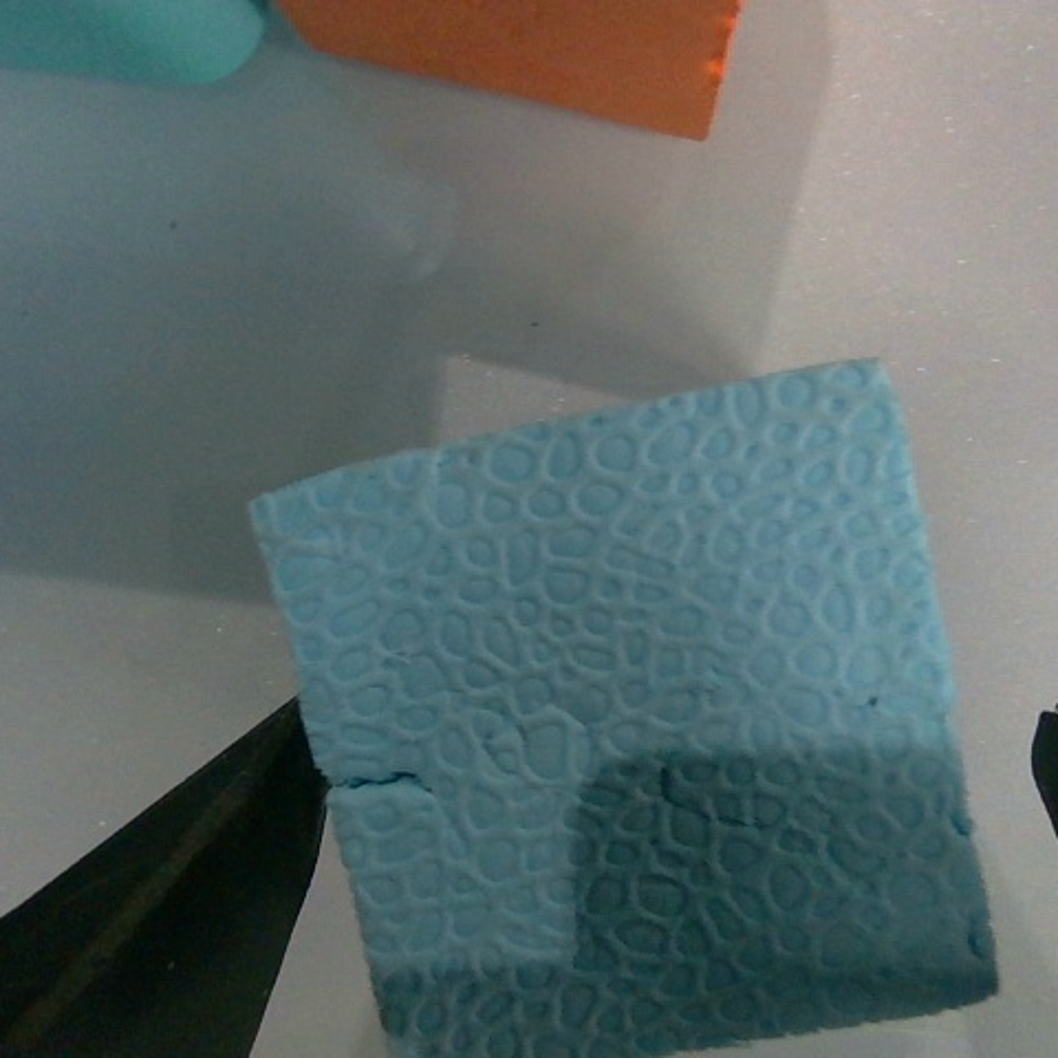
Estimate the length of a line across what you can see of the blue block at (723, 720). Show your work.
Physical size ≈ 5.5 cm
Edges: (329, 803), (949, 674)
Apparent size = √((949 - 329)² + (803 - 674)²) = 633 px
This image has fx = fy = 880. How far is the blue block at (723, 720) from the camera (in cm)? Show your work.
Depth = focal length × physical size / apparent size = 880 × 5.5 / 633 = 7.6 cm
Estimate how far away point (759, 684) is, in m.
0.077
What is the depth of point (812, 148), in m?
0.136
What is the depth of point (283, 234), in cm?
13.7
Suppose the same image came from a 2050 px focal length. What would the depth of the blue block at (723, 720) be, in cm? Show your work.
Depth = focal length × physical size / apparent size = 2050 × 5.5 / 633 = 17.8 cm
